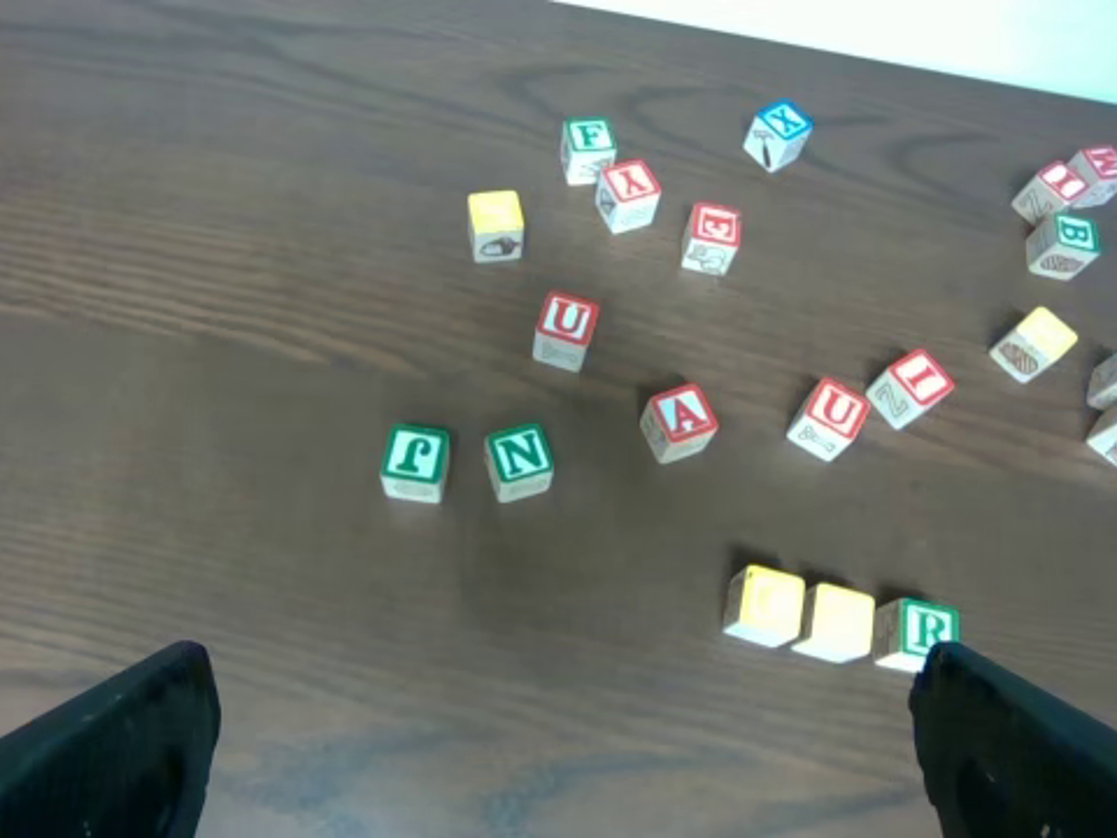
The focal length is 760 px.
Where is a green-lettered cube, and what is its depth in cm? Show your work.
Location: (417, 457)
Edge pixels: (411, 498), (420, 426)
Size in the image = sqrt((420 - 411)^2 + (498 - 426)^2) = 73 px
Actual size ≈ 3.7 cm
Distance from the camera = focal length * actual size / size in the image = 760 * 3.7 / 73 = 38.5 cm
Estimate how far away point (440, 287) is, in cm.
46.4
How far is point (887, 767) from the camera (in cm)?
37.1
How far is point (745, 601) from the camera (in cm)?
36.9
